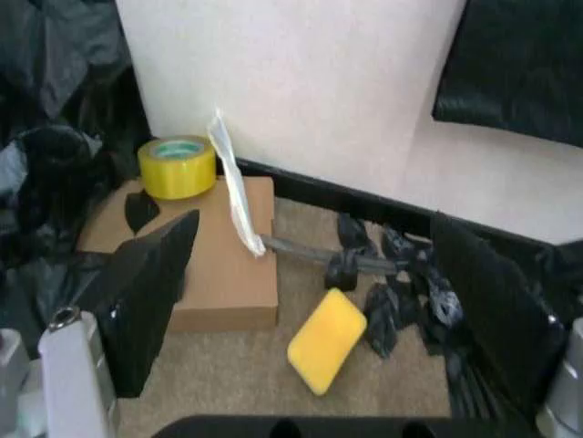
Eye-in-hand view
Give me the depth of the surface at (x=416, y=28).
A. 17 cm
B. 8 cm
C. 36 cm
C.
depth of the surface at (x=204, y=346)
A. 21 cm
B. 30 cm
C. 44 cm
C.
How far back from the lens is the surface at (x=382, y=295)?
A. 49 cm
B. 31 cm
A.
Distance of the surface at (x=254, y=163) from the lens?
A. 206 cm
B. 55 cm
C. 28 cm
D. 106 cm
B.
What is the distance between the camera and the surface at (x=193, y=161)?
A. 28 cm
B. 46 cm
B.
